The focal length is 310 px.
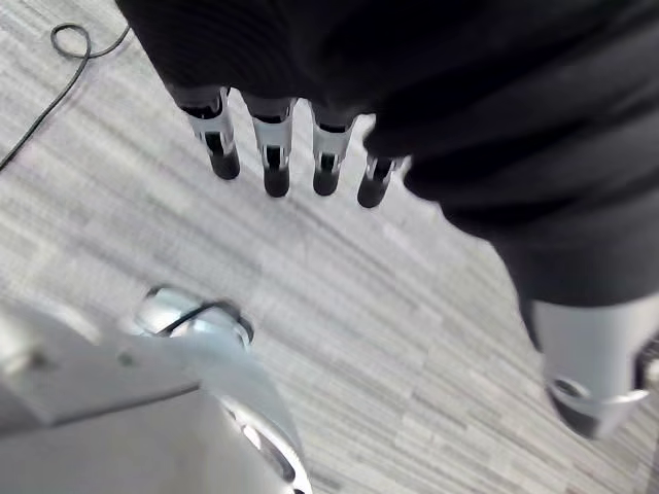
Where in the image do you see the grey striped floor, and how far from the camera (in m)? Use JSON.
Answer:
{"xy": [341, 309], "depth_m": 0.658}

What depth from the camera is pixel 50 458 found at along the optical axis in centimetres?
9.5

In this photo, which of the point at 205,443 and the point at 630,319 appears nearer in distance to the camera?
the point at 630,319

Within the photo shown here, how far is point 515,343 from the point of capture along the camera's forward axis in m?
0.854

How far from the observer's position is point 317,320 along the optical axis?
0.631 meters

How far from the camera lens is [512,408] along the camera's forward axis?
818 mm

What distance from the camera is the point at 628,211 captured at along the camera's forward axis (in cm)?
5.5

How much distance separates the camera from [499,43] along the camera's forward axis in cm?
4.3

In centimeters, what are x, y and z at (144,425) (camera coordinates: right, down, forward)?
(-8.2, 7.2, 13.1)

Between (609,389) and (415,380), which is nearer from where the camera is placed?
(609,389)

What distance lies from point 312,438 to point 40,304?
0.499m

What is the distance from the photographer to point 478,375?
2.584 feet

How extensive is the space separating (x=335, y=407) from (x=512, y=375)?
51.5 cm

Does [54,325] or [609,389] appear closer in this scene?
[609,389]

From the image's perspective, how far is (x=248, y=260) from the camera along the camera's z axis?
1.926 feet

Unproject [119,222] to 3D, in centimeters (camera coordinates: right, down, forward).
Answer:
(-35.7, -5.4, 50.9)

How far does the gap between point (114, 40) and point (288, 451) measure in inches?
27.73

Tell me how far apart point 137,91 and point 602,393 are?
710mm
